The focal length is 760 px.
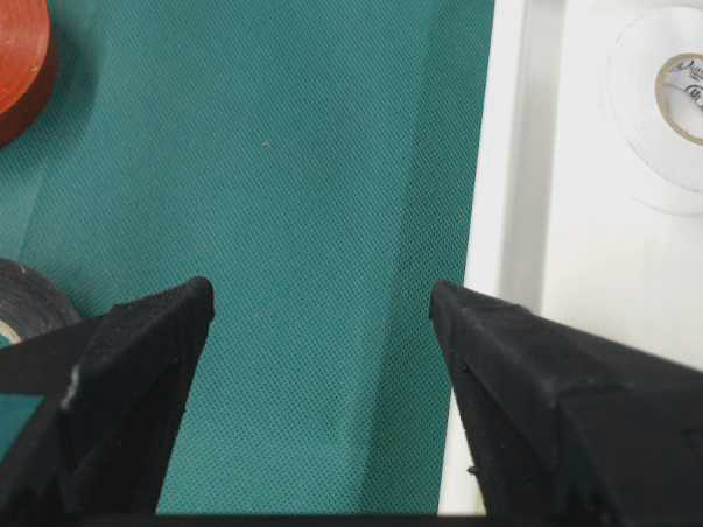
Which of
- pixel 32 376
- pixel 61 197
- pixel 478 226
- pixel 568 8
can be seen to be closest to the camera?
pixel 32 376

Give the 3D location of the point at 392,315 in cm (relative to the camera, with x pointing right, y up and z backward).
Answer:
(1.4, -1.7, -25.4)

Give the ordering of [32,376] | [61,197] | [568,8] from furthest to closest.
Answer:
1. [568,8]
2. [61,197]
3. [32,376]

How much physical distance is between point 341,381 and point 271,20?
5.17 inches

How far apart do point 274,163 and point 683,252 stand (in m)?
0.153

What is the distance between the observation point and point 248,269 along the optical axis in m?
0.249

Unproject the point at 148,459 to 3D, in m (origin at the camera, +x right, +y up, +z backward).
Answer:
(-0.032, -0.031, -0.121)

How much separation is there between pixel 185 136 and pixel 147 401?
0.149 m

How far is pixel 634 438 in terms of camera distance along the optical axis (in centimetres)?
8.1

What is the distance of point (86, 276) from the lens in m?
0.238

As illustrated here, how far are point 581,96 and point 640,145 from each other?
1.16 inches

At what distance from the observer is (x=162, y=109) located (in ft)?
0.842

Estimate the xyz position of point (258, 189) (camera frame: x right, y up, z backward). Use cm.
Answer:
(-3.2, 2.5, -25.6)

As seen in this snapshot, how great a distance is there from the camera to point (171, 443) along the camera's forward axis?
0.414 ft

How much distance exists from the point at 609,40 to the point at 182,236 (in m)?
0.182

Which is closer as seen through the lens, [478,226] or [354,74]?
[478,226]

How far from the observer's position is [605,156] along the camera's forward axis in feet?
0.935

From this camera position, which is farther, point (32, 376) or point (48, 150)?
point (48, 150)

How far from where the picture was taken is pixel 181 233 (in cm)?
24.7

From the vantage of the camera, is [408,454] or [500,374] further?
[408,454]

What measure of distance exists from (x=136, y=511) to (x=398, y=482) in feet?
0.455

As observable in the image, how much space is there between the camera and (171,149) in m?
0.254

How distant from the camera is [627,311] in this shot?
270 mm
